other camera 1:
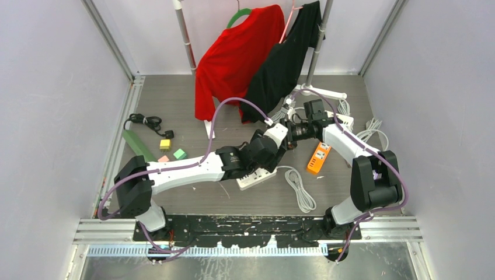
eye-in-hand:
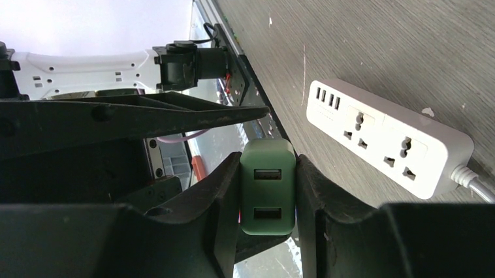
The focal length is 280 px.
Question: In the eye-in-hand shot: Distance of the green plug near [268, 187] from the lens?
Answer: approximately 12.5 cm

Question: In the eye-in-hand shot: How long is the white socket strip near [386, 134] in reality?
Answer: approximately 16.6 cm

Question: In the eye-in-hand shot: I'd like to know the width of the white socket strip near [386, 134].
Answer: approximately 5.6 cm

